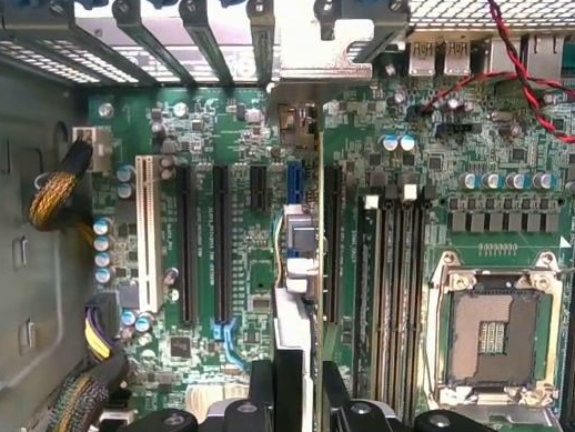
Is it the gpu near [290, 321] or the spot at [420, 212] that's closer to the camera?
the gpu near [290, 321]

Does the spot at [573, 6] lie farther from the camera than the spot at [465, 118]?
no

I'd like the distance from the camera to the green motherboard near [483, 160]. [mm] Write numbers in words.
two hundred forty-eight millimetres

